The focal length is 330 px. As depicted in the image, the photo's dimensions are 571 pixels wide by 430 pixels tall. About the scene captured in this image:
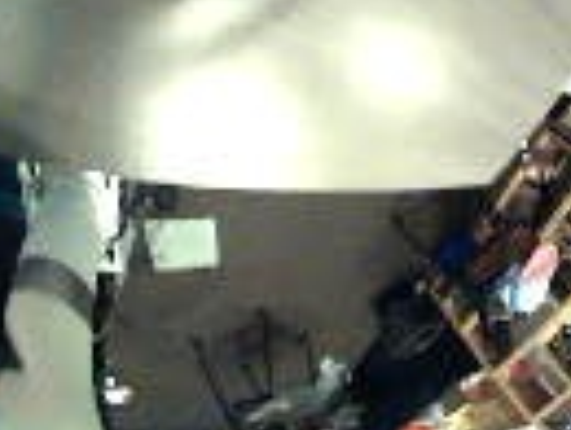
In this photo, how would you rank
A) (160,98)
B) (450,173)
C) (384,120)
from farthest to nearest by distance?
(450,173) > (384,120) > (160,98)

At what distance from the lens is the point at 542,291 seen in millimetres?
1205

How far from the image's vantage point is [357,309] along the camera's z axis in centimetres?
226.6

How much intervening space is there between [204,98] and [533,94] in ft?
1.361

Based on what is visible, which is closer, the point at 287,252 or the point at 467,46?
the point at 467,46

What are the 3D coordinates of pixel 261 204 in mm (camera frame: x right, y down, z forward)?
(-102, -44, 1470)

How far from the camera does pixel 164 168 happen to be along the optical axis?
0.325 metres

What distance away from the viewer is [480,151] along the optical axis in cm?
39.7

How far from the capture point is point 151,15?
230 mm

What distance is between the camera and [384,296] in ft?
7.356

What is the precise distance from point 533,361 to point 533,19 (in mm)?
2318

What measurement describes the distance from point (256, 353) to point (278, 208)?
1269mm

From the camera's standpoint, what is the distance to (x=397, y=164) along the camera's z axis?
14.91 inches

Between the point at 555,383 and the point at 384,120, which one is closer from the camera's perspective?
the point at 384,120

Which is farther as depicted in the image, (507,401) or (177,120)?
(507,401)

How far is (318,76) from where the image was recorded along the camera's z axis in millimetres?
285

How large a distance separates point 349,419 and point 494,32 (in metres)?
3.109

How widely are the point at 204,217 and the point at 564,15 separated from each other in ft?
4.578

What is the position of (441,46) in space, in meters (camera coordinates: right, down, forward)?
(0.147, -0.169, 0.276)

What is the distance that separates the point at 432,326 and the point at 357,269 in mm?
589

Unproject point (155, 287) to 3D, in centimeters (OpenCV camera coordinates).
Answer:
(-63.4, 35.6, 168.5)

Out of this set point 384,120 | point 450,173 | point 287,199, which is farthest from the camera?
point 287,199

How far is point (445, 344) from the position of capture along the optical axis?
216.3 cm
